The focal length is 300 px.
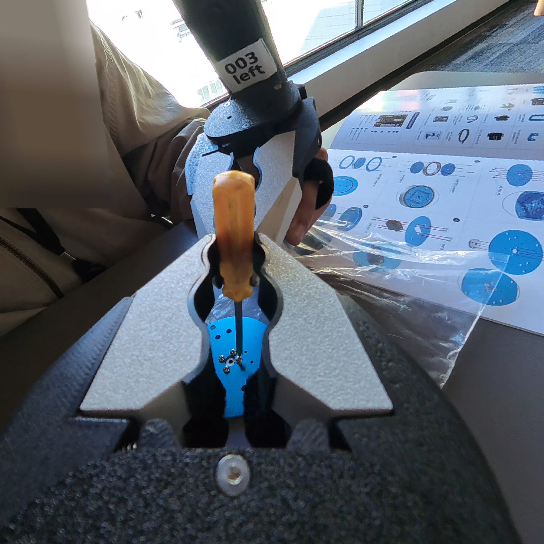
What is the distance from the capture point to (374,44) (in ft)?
7.38

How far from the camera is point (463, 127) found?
1.220 feet

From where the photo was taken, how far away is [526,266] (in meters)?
0.25

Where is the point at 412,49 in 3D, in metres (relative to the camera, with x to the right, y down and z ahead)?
(1.104, -1.803, 2.557)

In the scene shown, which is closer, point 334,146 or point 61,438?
point 61,438

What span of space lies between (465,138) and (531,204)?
0.12 metres

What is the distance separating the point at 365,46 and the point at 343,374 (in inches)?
111.61

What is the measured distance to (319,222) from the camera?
32.5cm

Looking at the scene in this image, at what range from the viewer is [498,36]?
271.6cm

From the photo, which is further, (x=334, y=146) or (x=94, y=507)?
(x=334, y=146)

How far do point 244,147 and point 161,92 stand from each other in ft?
0.96

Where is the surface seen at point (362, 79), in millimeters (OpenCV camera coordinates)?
(650, -1458, 2338)

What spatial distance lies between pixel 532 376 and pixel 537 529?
0.256ft

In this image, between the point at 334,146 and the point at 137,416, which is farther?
the point at 334,146

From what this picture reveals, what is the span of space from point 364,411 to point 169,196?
41.4cm

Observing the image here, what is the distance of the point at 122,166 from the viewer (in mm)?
357

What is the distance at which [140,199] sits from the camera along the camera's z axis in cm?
38.8

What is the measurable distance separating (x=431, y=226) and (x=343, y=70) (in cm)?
235.9

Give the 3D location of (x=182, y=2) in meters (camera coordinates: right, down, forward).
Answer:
(-0.052, -0.153, 0.163)

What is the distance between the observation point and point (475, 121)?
371mm

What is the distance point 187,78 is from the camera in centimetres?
182.3
